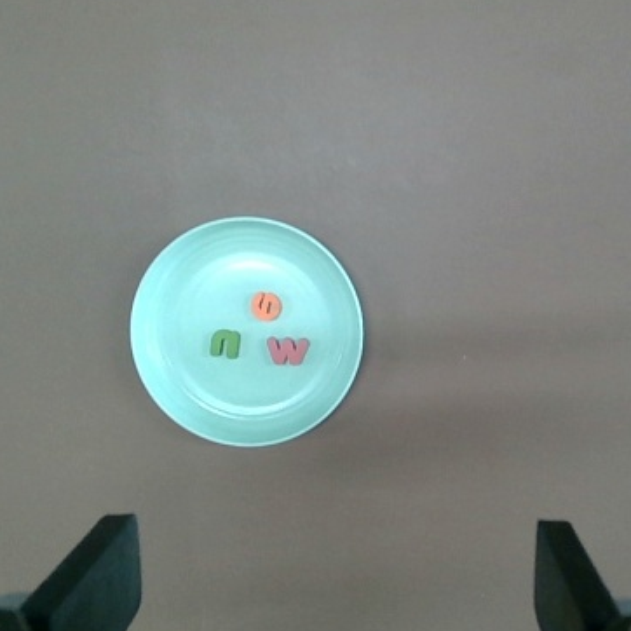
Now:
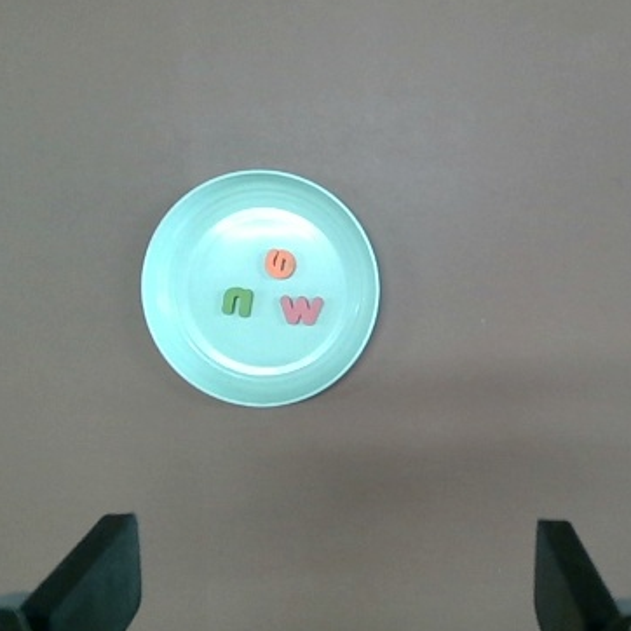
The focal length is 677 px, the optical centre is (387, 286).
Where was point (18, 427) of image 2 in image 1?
[12, 468]
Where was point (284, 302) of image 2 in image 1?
[271, 343]
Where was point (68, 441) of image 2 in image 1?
[63, 481]
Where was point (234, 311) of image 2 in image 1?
[222, 353]
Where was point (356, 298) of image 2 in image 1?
[341, 340]
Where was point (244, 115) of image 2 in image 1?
[228, 161]
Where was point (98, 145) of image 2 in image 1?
[84, 192]
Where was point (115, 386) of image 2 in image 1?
[107, 426]
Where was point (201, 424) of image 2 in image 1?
[192, 462]
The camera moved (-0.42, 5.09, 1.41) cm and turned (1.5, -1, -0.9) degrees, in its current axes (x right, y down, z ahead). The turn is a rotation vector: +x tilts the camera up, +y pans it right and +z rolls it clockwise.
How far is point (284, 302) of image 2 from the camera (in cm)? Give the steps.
In image 1: (271, 343)
Lens distortion: small
Corrected for the turn = (271, 343) rotated by (-1.5, 1, 0.9) degrees = (282, 359)
Shift in y = 359 - 302 = 57 px
Pixels from centre = 359 - 286 = 73 px
Depth = (focal length · move down - pixels from centre · move ahead) / shift = (677 · 5.09 - 73 · 1.41) / 57 = (3445.93 - 102.93) / 57 = 3343 / 57 = 58.6 cm
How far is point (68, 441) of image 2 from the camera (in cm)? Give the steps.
In image 1: (63, 481)
Lens distortion: small
Corrected for the turn = (63, 481) rotated by (-1.5, 1, 0.9) degrees = (72, 494)
Shift in y = 494 - 441 = 53 px
Pixels from centre = 494 - 286 = 208 px
Depth = (focal length · move down - pixels from centre · move ahead) / shift = (677 · 5.09 - 208 · 1.41) / 53 = (3445.93 - 293.28) / 53 = 3152.65 / 53 = 59.5 cm
